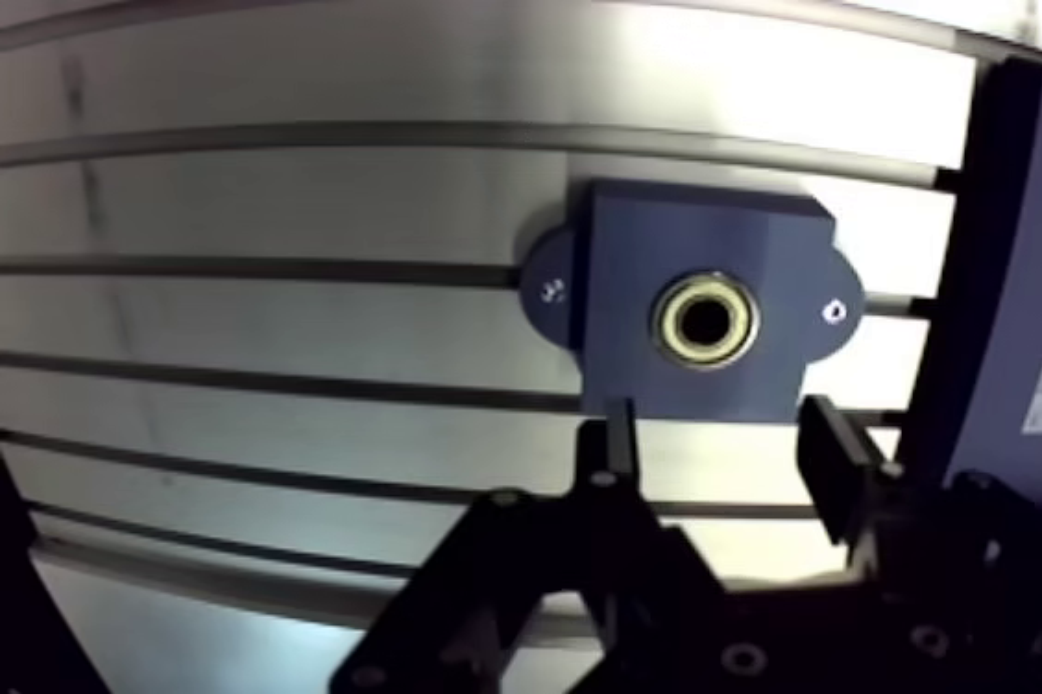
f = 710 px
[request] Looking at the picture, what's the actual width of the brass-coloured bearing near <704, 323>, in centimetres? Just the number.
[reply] 3.4
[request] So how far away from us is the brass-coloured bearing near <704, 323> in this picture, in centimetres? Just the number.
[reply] 22.5
